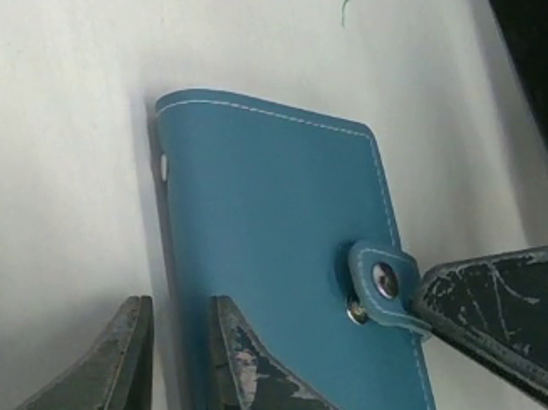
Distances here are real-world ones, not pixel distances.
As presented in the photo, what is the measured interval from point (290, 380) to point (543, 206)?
26.0cm

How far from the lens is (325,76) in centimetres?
23.3

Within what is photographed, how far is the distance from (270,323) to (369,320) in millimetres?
33

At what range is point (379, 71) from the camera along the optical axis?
0.259 m

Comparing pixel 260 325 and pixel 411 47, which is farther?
pixel 411 47

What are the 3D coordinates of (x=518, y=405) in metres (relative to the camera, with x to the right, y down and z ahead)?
(0.086, 0.072, 0.268)

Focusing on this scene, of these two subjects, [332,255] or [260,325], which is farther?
[332,255]

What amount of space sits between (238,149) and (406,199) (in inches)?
3.69

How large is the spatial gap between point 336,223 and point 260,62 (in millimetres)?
55

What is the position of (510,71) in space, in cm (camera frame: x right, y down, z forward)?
(10.6, -6.1, 34.5)

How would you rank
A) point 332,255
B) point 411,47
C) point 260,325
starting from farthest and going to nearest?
1. point 411,47
2. point 332,255
3. point 260,325

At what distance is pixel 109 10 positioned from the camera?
173 mm

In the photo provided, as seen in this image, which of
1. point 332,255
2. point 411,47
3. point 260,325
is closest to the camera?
point 260,325

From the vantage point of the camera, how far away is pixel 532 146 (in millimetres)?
338

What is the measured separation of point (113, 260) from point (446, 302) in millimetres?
82

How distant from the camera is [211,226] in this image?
16.2 cm

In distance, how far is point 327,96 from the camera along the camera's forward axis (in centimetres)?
23.1

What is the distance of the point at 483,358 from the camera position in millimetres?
178

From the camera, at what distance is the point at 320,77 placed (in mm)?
231

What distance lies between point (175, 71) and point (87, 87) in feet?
0.094

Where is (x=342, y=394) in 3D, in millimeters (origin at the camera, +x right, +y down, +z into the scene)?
(16, 45, 173)

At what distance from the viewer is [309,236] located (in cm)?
18.1
